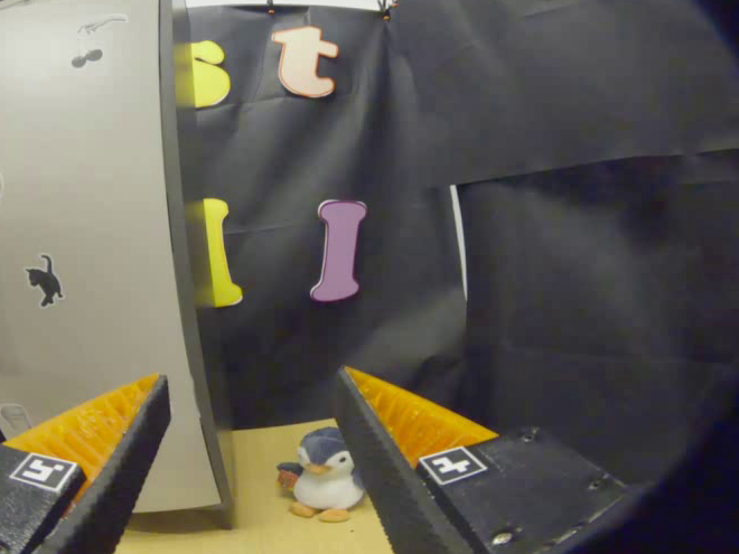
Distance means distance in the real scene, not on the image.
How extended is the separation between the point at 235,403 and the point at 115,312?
2.212ft

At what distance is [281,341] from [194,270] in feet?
1.935

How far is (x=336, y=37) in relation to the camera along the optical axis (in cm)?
85.8

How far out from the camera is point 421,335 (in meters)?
1.046

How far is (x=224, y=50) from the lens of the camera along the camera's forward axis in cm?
75.9

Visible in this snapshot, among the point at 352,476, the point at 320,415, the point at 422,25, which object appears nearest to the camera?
the point at 352,476

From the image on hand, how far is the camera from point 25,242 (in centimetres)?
25.3

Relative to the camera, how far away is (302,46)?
0.827m

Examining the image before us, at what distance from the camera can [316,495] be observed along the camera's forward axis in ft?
1.852

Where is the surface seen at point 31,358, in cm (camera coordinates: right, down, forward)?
(-38.5, 13.4, 27.8)

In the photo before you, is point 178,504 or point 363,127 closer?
point 178,504

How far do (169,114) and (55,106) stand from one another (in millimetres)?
145

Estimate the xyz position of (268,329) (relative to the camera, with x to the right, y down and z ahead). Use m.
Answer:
(-0.255, 0.158, 0.893)

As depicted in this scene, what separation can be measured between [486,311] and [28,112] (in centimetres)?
101.7

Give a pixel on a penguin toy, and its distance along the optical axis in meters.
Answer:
[323,477], 0.552 meters

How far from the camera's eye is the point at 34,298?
269mm

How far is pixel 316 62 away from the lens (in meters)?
0.844

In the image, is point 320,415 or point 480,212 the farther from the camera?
point 320,415
